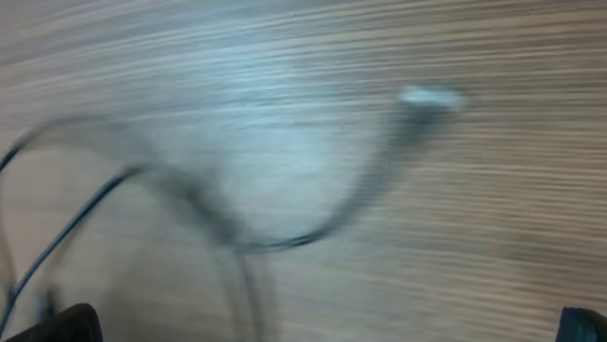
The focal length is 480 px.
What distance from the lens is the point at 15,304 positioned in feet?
1.057

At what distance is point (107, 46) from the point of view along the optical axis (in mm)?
276

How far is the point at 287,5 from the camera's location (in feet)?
0.706

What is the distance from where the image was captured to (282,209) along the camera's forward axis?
21.9 centimetres

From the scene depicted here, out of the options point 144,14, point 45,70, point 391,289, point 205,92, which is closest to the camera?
point 391,289

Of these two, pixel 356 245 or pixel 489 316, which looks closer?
pixel 489 316

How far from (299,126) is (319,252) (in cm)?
5.6

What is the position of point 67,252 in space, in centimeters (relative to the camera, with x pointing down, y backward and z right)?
(4.8, -29.5, -13.9)

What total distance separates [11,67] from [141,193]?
0.471ft

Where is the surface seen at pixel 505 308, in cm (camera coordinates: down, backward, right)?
(5.0, -17.1, 7.4)

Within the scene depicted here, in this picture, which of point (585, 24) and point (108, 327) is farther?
point (108, 327)

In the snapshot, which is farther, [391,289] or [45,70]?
[45,70]

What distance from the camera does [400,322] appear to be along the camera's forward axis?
0.629 ft

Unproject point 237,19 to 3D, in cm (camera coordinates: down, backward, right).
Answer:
(-7.2, -23.0, -3.1)

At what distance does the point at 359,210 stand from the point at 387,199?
0.013 metres

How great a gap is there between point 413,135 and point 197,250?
0.124 m

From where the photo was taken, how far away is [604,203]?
0.154m

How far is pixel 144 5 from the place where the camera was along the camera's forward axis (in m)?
0.260

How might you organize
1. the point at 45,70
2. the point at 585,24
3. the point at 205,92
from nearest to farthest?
the point at 585,24 → the point at 205,92 → the point at 45,70

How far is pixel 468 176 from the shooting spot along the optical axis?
0.177 meters

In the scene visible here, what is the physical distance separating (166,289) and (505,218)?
17.2 centimetres

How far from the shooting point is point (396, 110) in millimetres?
191

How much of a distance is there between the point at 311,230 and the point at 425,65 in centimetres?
8.5
